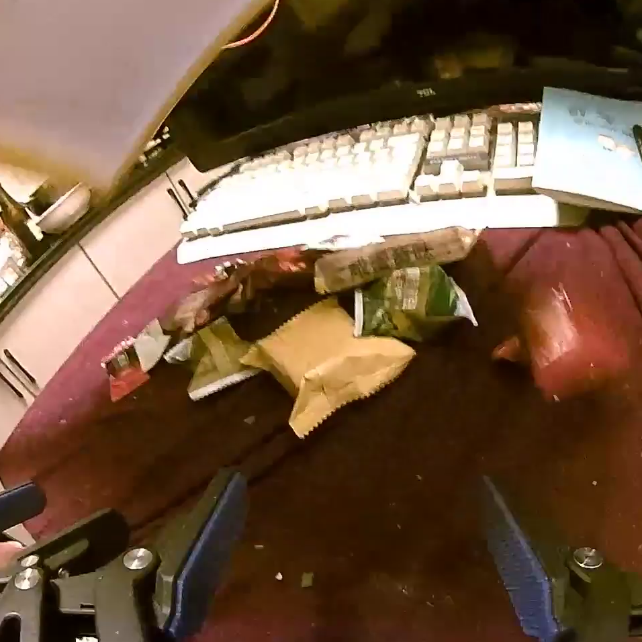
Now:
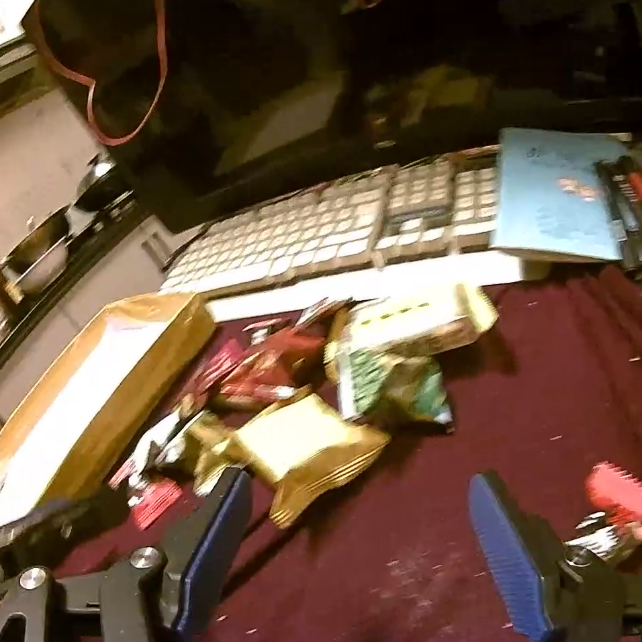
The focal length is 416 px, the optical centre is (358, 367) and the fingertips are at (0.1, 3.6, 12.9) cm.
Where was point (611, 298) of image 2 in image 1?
out of view
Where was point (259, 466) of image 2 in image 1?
[276, 373]
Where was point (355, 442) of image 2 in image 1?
[379, 353]
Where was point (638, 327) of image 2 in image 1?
out of view
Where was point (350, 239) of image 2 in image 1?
[387, 177]
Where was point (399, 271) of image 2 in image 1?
[436, 208]
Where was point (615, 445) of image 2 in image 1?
out of view
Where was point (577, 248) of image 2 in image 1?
[615, 198]
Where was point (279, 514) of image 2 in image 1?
[298, 421]
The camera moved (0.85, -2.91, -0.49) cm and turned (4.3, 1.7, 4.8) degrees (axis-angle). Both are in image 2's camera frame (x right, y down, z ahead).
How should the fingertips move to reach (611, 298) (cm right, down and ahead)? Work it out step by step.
In image 1: out of view, so can't triangulate
Estimated depth ~ 20.8 cm
Right of the camera ~ 14.8 cm
Down from the camera ~ -4.0 cm
Offset = (right, down, depth) - fingertips = (14.8, -4.0, 20.8) - (0.1, 3.6, 12.9) = (14.7, -7.6, 7.9) cm
Between the fingers? no
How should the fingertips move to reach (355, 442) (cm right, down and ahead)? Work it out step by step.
In image 1: (379, 353)
Lens distortion: small
Corrected for the turn = (379, 353) rotated by (-4.3, -1.7, -4.8) degrees = (367, 383)
Disparity in y = 383 - 442 = -59 px
Pixels from centre = 383 - 367 = 16 px
Depth = (focal length * move down - pixels from centre * move ahead) / disparity = (416 * (-2.91) - 16 * (-0.49)) / (-59) = (-1210.56 - (-7.84)) / (-59) = -1202.72 / (-59) = 20.4 cm
Right of the camera = (x - centre x) * depth / focal length = (355 - 358) * 20.4 / 416 = -0.1 cm
Down from the camera = (y - centre y) * depth / focal length = (442 - 367) * 20.4 / 416 = 3.7 cm
Offset = (right, down, depth) - fingertips = (-0.1, 3.7, 20.4) - (0.1, 3.6, 12.9) = (-0.2, 0.1, 7.5) cm
Between the fingers? no
